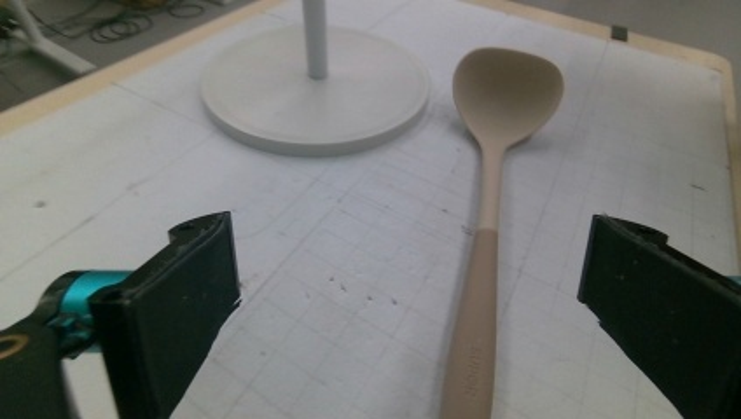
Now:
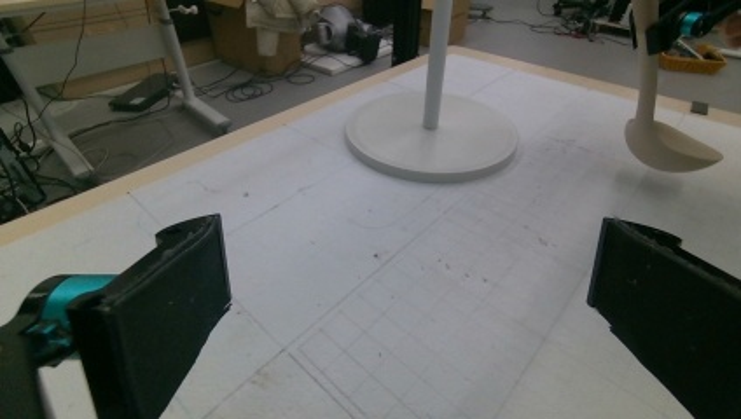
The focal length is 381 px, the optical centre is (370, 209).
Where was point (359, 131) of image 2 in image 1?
[219, 89]
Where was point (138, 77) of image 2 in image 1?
out of view
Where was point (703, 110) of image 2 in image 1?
[623, 36]
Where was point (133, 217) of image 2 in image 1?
out of view
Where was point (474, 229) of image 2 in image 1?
[378, 223]
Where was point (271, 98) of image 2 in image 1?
[151, 37]
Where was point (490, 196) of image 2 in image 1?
[398, 170]
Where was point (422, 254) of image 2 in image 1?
[307, 272]
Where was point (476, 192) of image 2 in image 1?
[380, 166]
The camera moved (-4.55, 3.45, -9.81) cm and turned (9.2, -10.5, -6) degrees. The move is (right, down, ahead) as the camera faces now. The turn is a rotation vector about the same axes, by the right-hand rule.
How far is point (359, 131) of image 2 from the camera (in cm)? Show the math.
Match in image 1: (219, 89)
Lens distortion: small
Without the rotation = (219, 89) rotated by (-9.2, 10.5, 6) degrees = (308, 148)
Disparity in x = 308 - 359 = -51 px
Pixels from centre = 308 - 370 = -62 px
Depth = (focal length × move right - pixels from centre × move ahead) / disparity = (381 × (-4.55) - (-62) × (-9.81)) / (-51) = (-1733.55 - 608.22) / (-51) = -2341.77 / (-51) = 45.9 cm
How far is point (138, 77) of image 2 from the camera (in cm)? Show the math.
Match in image 1: out of view, so can't triangulate
Depth by eye ≈ 229.5 cm
